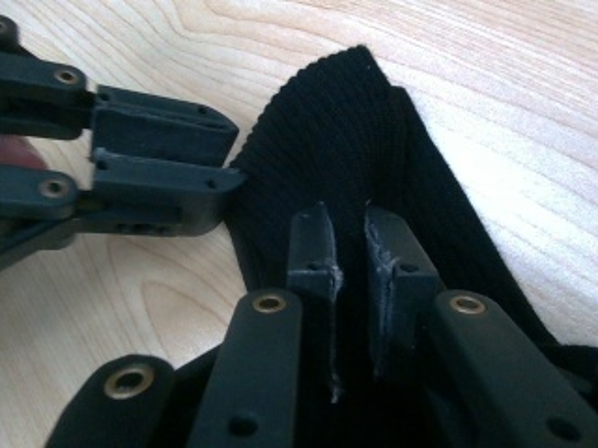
Q1. In terms of depth, which comes first from the camera: point (402, 292) or point (217, 183)?
Options: point (217, 183) | point (402, 292)
A1. point (402, 292)

Q2. Along the viewing direction, how far away is point (486, 279)?
Options: 9.6 centimetres | 17.6 centimetres
A2. 9.6 centimetres

Q3. How far does the camera sit from point (546, 307)?
Options: 1.6 centimetres | 10.6 centimetres | 5.7 centimetres | 3.0 centimetres
A3. 10.6 centimetres

